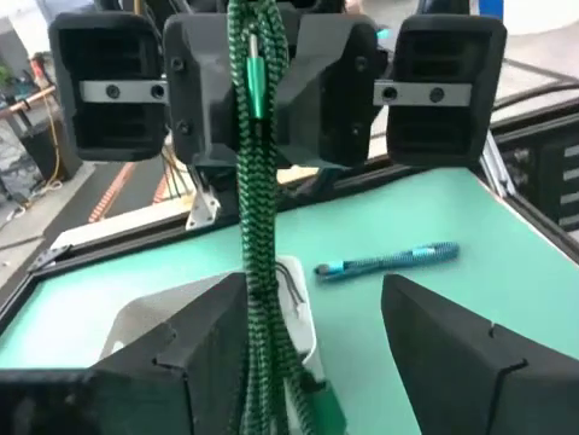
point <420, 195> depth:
61.3 centimetres
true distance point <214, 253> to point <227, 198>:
9.6 centimetres
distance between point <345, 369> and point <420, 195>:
32.8 centimetres
